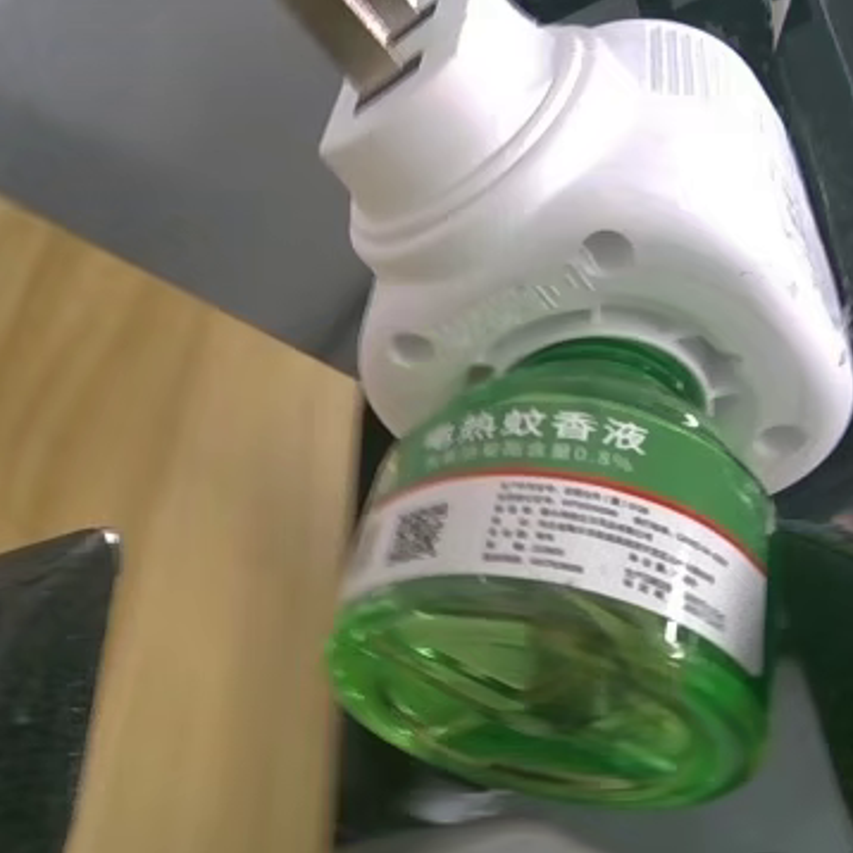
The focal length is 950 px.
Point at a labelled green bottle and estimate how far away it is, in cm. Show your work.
Pixel: (565, 604)
Opposite edges: (353, 568), (763, 578)
Span in the image = sqrt((763 - 353)^2 + (578 - 568)^2) = 410 px
Physical span ≈ 3.9 cm
Depth = focal length * physical span / span in the image = 950 * 3.9 / 410 = 9.0 cm
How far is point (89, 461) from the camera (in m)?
0.426
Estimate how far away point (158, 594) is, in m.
0.396
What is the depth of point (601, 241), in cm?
10.2
